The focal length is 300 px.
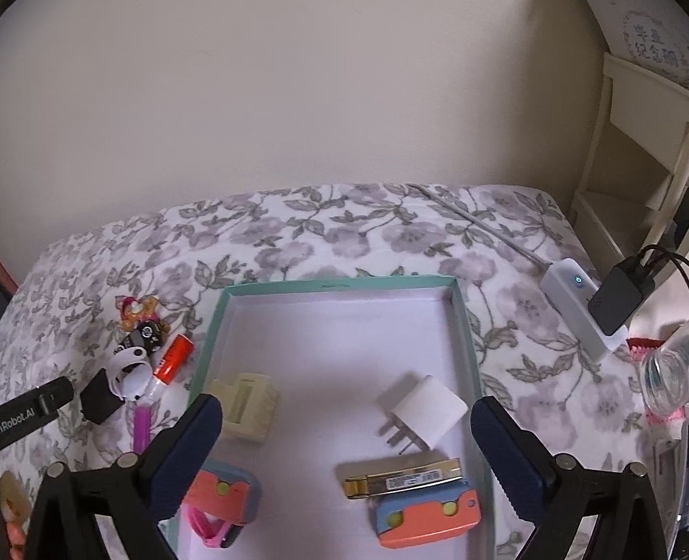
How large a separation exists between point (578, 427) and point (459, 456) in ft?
0.39

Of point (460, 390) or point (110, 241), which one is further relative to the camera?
point (110, 241)

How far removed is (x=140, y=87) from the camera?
35.1cm

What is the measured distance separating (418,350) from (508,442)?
0.606 feet

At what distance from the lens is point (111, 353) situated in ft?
0.95

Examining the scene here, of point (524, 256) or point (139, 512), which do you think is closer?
point (139, 512)

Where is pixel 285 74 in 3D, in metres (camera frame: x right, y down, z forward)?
(-0.084, -0.302, 0.358)

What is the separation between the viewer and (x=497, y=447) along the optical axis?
77 mm

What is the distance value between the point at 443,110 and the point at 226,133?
0.34 meters

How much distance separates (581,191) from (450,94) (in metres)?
0.29

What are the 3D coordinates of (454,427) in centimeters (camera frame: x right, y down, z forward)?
(8.6, 11.3, 20.3)

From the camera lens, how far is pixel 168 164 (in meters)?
0.46

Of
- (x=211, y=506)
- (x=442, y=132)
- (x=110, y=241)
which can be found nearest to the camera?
(x=211, y=506)

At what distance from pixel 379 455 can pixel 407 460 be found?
2.1cm

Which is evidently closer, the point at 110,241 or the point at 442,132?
the point at 442,132

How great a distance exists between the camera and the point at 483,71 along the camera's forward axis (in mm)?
325

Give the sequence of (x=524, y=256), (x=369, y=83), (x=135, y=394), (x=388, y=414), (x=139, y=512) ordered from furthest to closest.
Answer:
(x=369, y=83) > (x=524, y=256) > (x=135, y=394) > (x=388, y=414) > (x=139, y=512)

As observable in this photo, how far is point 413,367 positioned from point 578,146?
0.48 metres

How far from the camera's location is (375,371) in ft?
0.81

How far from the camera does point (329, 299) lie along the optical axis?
30.0 cm

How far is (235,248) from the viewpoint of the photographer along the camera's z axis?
383 millimetres

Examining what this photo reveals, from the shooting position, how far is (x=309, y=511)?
170mm

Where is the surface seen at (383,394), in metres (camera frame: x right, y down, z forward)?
(0.032, 0.093, 0.231)
